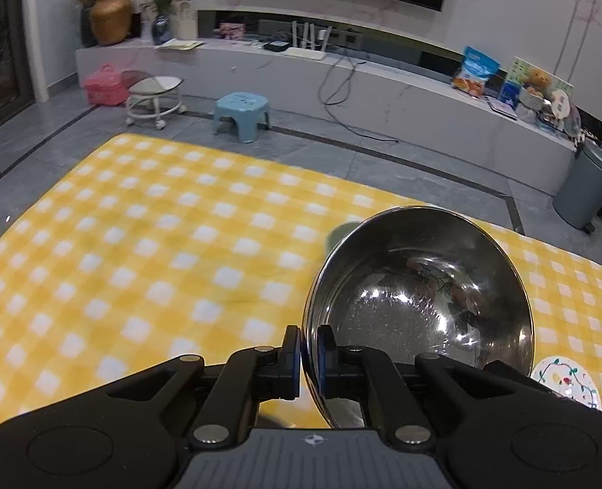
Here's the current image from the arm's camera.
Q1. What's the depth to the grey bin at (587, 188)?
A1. 1124 millimetres

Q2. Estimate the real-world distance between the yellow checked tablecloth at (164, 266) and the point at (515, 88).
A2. 1736 millimetres

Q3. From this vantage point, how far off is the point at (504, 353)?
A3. 147 millimetres

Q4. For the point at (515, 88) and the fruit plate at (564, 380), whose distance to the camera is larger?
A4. The point at (515, 88)

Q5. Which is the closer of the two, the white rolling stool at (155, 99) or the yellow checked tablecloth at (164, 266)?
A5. The yellow checked tablecloth

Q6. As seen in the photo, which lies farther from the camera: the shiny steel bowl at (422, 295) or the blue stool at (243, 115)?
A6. The blue stool

